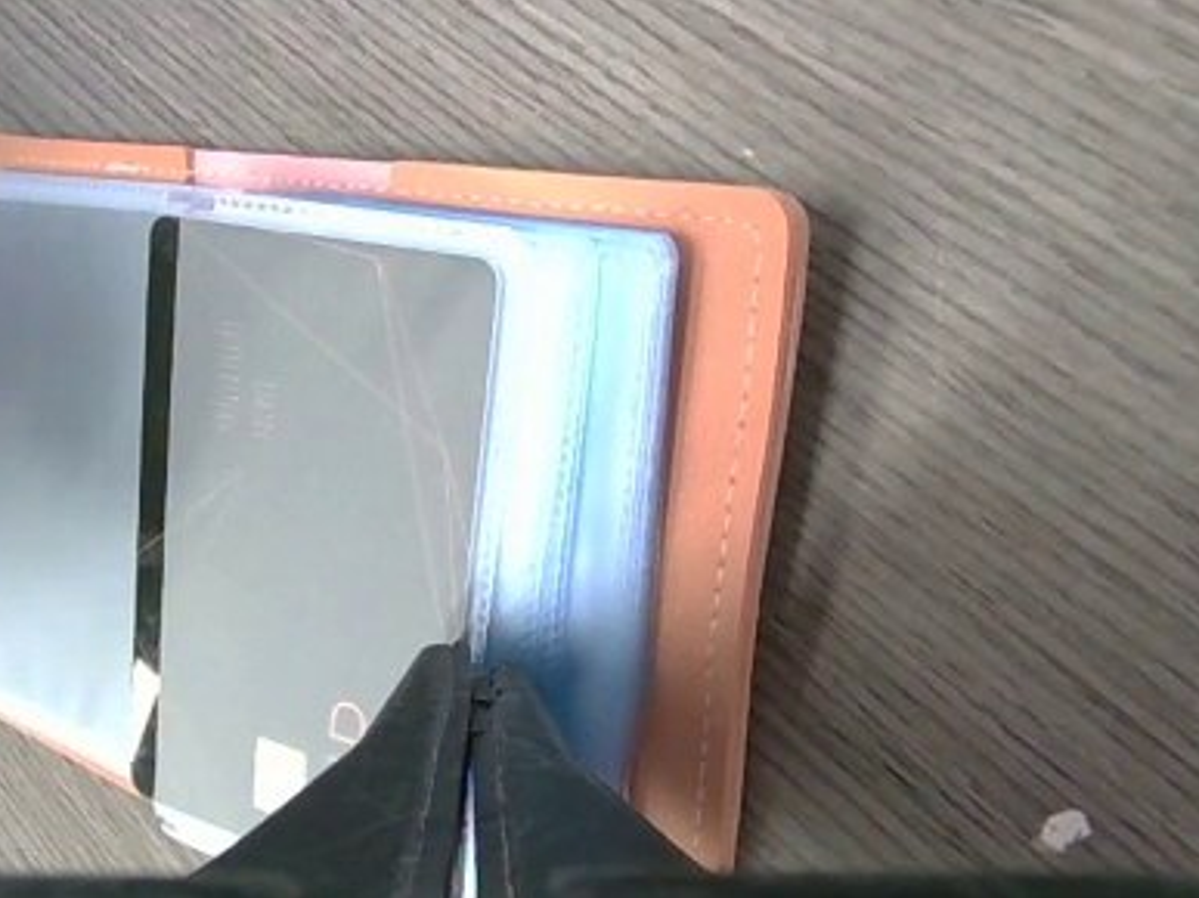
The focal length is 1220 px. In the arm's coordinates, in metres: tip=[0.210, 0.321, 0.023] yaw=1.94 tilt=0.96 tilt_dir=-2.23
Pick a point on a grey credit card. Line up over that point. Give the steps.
Grey credit card: pixel (317, 376)
Where the gripper would land: (513, 671)
Gap right in the picture ~ -0.022 m
Gap up in the picture ~ 0.037 m
Picture right, in the arm's axes = (cos(yaw), sin(yaw)) = (cos(1.94), sin(1.94)) = (-0.361, 0.933)
Picture up, in the arm's axes = (-sin(yaw), cos(yaw)) = (-0.933, -0.361)
Move = gap right * picture right + gap up * picture up = -0.022 * (-0.361, 0.933) + 0.037 * (-0.933, -0.361) = (-0.027, -0.034) m
Target = tip + move = (0.210, 0.321) + (-0.027, -0.034) = (0.183, 0.287) m
Length of the move = sqrt((-0.027)**2 + (-0.034)**2) = 0.043 m
Already lined up (within 0.02 m)? 0.043 >= 0.02, so no
